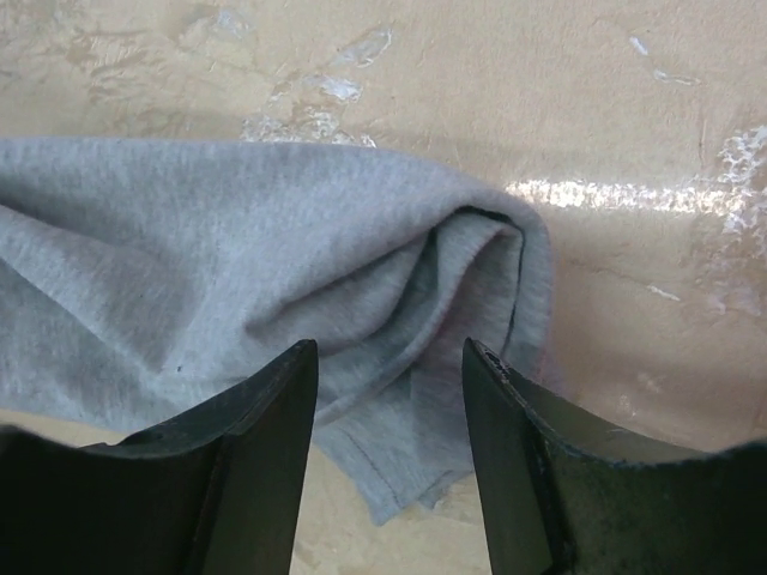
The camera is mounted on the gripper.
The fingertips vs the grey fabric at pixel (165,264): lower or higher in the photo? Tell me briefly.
In the photo, the fingertips appear lower than the grey fabric at pixel (165,264).

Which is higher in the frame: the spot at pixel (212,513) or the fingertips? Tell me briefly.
In the frame, the fingertips appear higher than the spot at pixel (212,513).

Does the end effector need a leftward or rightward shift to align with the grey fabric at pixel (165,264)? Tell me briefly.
Easy: left.

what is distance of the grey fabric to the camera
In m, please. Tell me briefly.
Roughly 0.189 m.

